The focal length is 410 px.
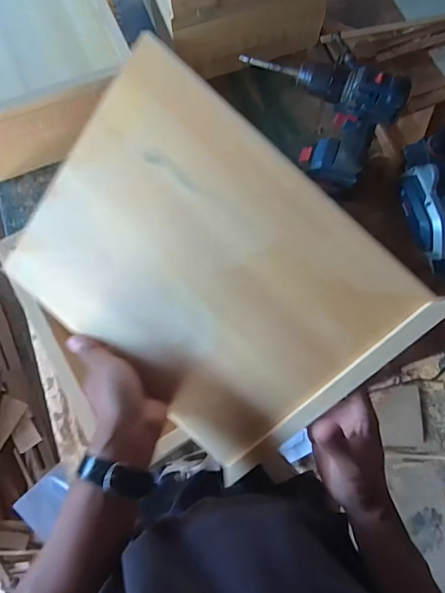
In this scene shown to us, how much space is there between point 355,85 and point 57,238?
432mm

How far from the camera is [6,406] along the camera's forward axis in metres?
1.369

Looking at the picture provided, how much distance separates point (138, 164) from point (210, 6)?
1.595 ft

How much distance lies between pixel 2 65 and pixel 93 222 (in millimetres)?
452

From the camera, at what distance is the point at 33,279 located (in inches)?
17.52

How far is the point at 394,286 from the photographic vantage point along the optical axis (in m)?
0.353

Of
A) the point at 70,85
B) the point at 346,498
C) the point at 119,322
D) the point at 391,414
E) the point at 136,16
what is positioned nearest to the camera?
the point at 346,498

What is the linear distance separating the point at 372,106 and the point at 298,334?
0.363 m

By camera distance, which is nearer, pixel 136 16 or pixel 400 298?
pixel 400 298

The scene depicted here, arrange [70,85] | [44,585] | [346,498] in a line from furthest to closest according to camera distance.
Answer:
[70,85] > [346,498] > [44,585]

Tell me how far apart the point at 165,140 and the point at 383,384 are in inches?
51.92

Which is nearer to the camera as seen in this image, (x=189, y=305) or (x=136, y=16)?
(x=189, y=305)

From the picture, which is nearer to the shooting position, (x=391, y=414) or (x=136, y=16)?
(x=136, y=16)

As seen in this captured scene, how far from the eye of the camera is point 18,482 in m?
1.334

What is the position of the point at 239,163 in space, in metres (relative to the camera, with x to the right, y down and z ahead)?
(0.015, -0.115, 0.360)

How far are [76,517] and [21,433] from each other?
3.943ft

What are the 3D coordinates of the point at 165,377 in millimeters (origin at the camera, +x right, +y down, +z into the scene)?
(-61, 86, 443)

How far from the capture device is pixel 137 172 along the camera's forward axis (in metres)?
0.384

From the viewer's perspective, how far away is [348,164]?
0.686 meters

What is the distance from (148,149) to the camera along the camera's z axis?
14.71 inches

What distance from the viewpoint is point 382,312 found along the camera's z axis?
0.364 meters

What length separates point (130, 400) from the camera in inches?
15.40

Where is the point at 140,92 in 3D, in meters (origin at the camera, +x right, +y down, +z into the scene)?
(-0.070, -0.174, 0.354)
